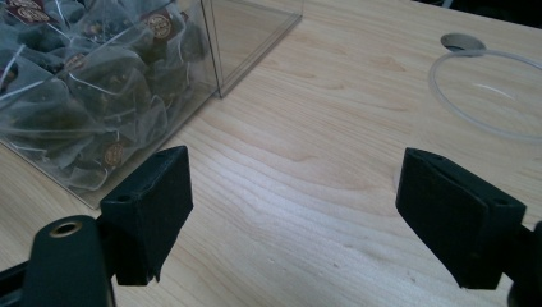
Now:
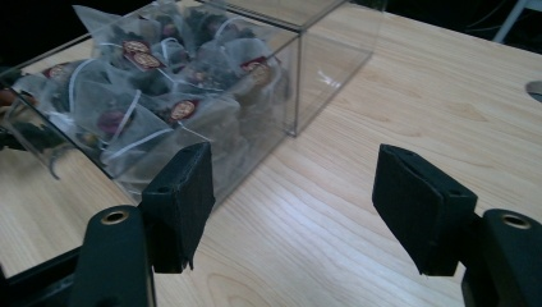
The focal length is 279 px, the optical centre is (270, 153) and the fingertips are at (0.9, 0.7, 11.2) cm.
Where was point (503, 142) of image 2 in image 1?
[418, 88]
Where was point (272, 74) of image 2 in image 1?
[177, 27]
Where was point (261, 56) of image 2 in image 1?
[162, 9]
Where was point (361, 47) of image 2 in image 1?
[288, 11]
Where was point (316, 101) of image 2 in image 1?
[243, 64]
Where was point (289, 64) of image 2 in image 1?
[197, 18]
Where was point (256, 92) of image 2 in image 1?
[161, 47]
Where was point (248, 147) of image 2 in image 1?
[166, 107]
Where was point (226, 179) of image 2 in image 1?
[143, 140]
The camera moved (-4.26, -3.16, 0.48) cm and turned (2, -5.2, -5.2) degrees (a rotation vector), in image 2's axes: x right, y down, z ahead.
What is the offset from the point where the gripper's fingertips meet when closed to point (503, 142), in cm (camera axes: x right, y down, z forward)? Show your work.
Same point in image 1: (418, 88)
Lens distortion: small
Without the rotation = (418, 88) rotated by (-2, 5.2, 5.2) degrees = (456, 110)
Shift in x = 456 - 503 = -47 px
Pixels from centre = 456 - 270 = 186 px
Depth = (focal length * move right - pixels from centre * move ahead) / shift = (279 * (-4.26) - 186 * 0.48) / (-47) = (-1188.54 - 89.28) / (-47) = -1277.82 / (-47) = 27.2 cm
Right of the camera: about 22.9 cm
Down from the camera: about -1.0 cm
Offset = (right, down, depth) - fingertips = (22.9, -1.0, 27.2) - (0.9, 0.7, 11.2) = (22.0, -1.7, 16.0) cm
If I closed now, would that point be between the fingertips? no
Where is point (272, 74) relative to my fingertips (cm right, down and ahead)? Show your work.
Same point in image 1: (177, 27)
Lens distortion: small
Without the rotation = (177, 27) rotated by (-2, 5.2, 5.2) degrees = (216, 35)
Shift in x = 216 - 272 = -56 px
Pixels from centre = 216 - 270 = -54 px
Depth = (focal length * move right - pixels from centre * move ahead) / shift = (279 * (-4.26) - (-54) * 0.48) / (-56) = (-1188.54 - (-25.92)) / (-56) = -1162.62 / (-56) = 20.8 cm
Right of the camera = (x - centre x) * depth / focal length = (272 - 270) * 20.8 / 279 = 0.1 cm
Down from the camera = (y - centre y) * depth / focal length = (74 - 153) * 20.8 / 279 = -5.9 cm
Offset = (right, down, depth) - fingertips = (0.1, -5.9, 20.8) - (0.9, 0.7, 11.2) = (-0.8, -6.6, 9.6) cm
If I closed now, would that point be between the fingertips? no
